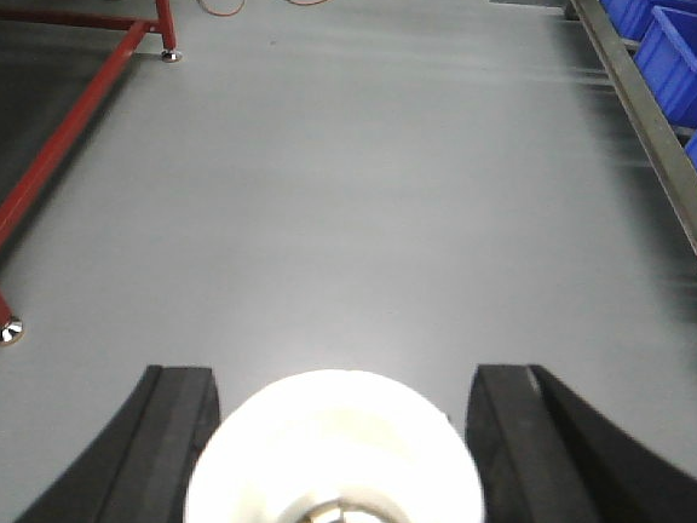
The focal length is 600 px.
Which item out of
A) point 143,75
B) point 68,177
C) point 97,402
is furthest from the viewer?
point 143,75

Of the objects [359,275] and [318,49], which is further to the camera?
[318,49]

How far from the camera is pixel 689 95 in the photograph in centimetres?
164.3

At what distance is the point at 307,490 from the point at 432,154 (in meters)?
1.972

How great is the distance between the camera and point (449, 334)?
4.837ft

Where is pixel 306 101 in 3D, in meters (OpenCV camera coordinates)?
(-0.155, -0.599, 2.215)

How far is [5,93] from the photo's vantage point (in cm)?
207.8

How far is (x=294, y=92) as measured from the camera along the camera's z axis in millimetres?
2254

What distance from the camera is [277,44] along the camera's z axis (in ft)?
8.292

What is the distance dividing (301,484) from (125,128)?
2100 mm

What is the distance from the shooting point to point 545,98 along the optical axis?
2330mm

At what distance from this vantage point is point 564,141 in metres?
2.123

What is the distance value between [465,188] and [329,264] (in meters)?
0.560

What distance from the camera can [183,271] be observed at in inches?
62.16

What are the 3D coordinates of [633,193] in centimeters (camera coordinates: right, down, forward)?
(90.8, -21.9, 192.6)

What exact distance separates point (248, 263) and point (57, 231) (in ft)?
1.768

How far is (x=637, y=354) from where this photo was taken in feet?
4.849

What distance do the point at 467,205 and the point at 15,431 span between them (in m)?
1.314

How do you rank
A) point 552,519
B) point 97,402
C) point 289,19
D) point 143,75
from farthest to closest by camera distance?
1. point 289,19
2. point 143,75
3. point 97,402
4. point 552,519

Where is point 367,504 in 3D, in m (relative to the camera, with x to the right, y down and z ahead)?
(0.004, 0.047, 0.117)

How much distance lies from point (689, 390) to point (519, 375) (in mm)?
1508

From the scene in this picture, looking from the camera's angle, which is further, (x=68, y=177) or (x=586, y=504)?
(x=68, y=177)

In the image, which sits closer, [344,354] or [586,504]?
[586,504]
